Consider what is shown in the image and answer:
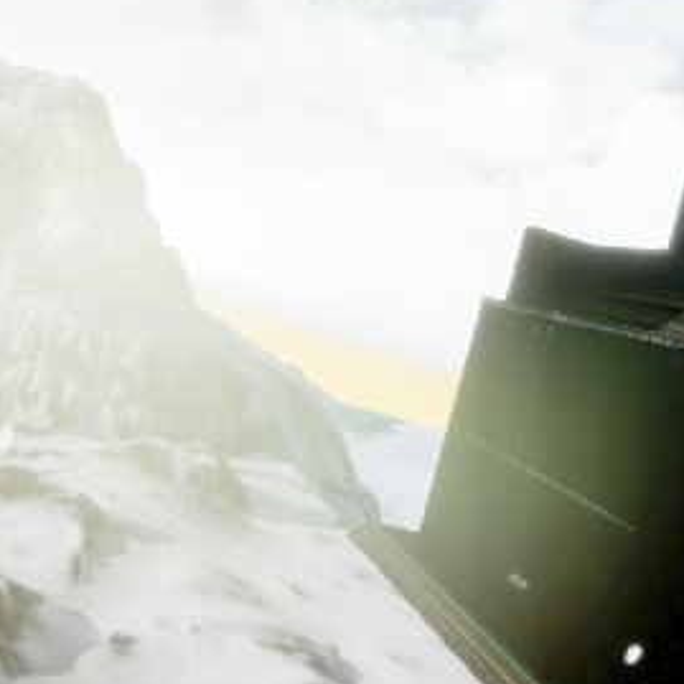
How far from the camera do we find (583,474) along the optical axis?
7617mm

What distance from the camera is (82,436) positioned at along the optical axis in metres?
9.04

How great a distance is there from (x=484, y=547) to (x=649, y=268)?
3188 mm

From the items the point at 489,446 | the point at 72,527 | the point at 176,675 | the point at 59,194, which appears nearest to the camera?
the point at 176,675

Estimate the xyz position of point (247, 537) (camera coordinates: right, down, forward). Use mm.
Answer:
(-970, 1829, 8208)

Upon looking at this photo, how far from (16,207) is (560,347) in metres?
7.62

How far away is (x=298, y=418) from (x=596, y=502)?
788 centimetres

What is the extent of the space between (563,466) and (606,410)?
67 centimetres

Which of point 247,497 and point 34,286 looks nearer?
point 247,497

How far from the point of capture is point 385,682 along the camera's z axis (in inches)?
252

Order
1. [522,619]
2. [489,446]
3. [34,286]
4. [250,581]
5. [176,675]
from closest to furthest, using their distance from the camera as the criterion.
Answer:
[176,675]
[250,581]
[522,619]
[489,446]
[34,286]

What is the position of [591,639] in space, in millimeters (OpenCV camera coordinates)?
(1791, 2183, 7190)

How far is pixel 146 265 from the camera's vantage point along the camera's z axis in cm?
1196

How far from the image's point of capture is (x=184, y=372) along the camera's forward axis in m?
11.2

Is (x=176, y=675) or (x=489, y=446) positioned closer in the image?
(x=176, y=675)

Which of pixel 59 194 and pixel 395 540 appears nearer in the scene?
pixel 395 540

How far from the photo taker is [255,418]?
475 inches

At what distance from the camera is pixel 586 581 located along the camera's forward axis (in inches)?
290

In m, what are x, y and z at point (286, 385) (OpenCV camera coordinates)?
(-1.13, 0.72, 15.48)

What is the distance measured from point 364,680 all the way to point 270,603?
1.01 m

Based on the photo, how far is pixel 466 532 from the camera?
896cm

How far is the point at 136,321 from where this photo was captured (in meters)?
11.2

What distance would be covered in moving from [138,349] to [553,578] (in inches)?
225
